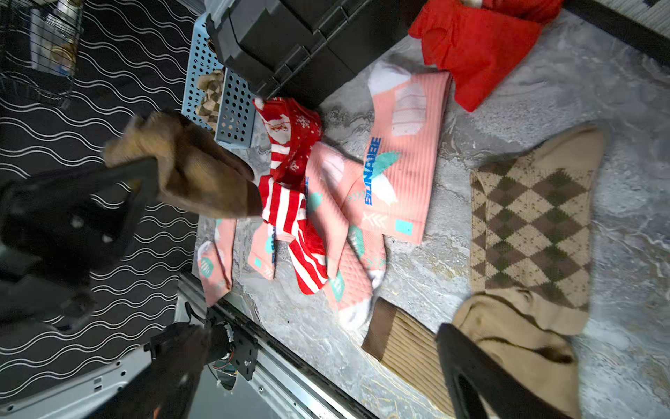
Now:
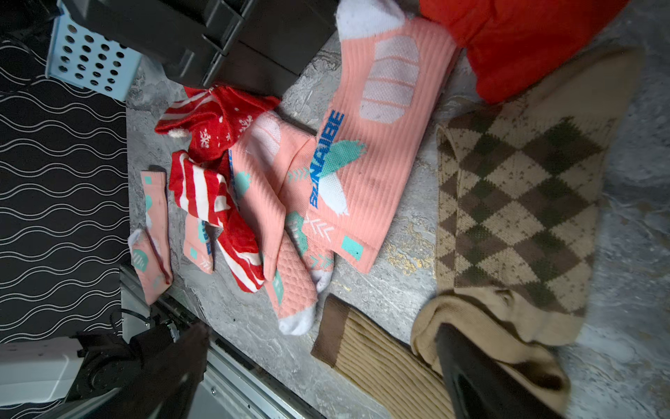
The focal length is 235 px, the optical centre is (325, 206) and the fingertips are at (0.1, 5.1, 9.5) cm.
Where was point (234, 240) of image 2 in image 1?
[309, 242]
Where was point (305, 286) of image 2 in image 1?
[363, 282]
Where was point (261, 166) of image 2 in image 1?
[328, 189]
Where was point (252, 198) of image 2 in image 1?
[322, 212]
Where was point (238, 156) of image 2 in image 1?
[313, 181]
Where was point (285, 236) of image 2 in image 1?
[346, 243]
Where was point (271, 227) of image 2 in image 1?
[336, 234]
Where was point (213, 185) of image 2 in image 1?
[294, 202]
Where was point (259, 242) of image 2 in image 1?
[325, 247]
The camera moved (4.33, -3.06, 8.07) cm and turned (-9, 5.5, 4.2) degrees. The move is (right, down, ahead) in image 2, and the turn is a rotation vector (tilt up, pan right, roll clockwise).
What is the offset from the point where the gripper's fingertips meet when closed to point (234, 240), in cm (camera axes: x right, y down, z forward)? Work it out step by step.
Match in image 1: (309, 242)
Lens distortion: small
Corrected for the turn = (309, 242) rotated by (9, -5.5, -4.2) degrees = (288, 207)
Shift in x = 288 - 234 = 54 px
Pixels from centre = 288 - 325 = -37 px
Depth = (focal length · move right - pixels from centre · move ahead) / shift = (235 · 4.33 - (-37) · 8.07) / 54 = (1017.55 - (-298.59)) / 54 = 1316.14 / 54 = 24.4 cm
Right of the camera ≈ -9.5 cm
Down from the camera ≈ 3.3 cm
Offset = (right, down, depth) - fingertips = (-9.5, 3.3, 24.4) - (0.1, 5.1, 9.5) = (-9.6, -1.8, 14.9) cm
Would closing now pinch that exact spot? no
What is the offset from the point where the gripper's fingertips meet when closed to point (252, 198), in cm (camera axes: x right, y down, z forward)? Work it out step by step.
Match in image 1: (322, 212)
Lens distortion: small
Corrected for the turn = (322, 212) rotated by (9, -5.5, -4.2) degrees = (298, 176)
Shift in x = 298 - 252 = 46 px
Pixels from centre = 298 - 325 = -27 px
Depth = (focal length · move right - pixels from centre · move ahead) / shift = (235 · 4.33 - (-27) · 8.07) / 46 = (1017.55 - (-217.89)) / 46 = 1235.44 / 46 = 26.9 cm
Right of the camera ≈ -8.5 cm
Down from the camera ≈ -0.8 cm
Offset = (right, down, depth) - fingertips = (-8.5, -0.8, 26.9) - (0.1, 5.1, 9.5) = (-8.6, -5.9, 17.4) cm
Would closing now pinch that exact spot? no
